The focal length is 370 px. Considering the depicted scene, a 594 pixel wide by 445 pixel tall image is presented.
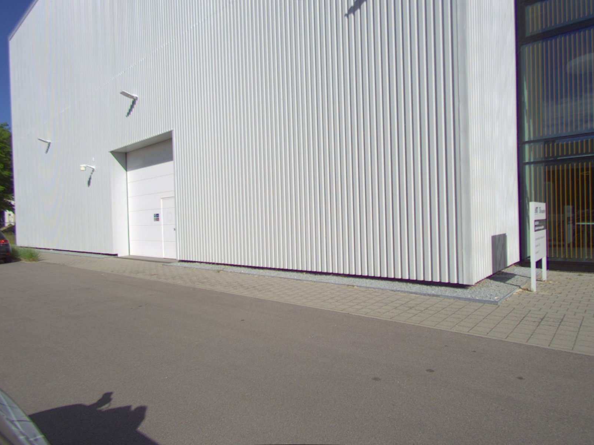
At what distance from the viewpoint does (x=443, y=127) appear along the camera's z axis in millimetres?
6469

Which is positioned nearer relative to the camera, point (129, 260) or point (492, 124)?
point (492, 124)

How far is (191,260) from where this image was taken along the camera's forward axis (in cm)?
1175

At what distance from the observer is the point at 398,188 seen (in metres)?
7.02

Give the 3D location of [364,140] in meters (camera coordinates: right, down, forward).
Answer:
(1.38, -1.63, 7.51)

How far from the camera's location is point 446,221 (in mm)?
6446

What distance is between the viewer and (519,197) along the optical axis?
8914mm

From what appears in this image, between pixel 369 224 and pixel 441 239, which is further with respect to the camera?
pixel 369 224

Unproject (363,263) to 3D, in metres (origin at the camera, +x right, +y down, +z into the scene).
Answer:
(1.37, 0.82, 7.61)

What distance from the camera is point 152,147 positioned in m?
14.6

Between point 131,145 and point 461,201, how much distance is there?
42.1ft

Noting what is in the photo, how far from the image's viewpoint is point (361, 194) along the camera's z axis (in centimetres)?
760

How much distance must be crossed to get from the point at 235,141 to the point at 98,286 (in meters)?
4.90

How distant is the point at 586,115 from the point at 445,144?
14.2ft

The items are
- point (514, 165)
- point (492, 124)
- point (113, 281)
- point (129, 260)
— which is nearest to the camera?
point (492, 124)

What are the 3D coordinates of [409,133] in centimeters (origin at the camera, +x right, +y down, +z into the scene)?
(208, -160, 682)

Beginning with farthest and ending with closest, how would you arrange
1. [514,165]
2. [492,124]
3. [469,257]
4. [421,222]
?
[514,165], [492,124], [421,222], [469,257]

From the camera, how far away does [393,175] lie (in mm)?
7120

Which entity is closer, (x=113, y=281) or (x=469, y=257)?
(x=469, y=257)

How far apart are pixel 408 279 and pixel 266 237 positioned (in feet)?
12.6

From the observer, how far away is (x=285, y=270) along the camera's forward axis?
924 cm

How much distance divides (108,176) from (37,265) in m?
4.26

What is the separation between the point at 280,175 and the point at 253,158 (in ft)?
3.40
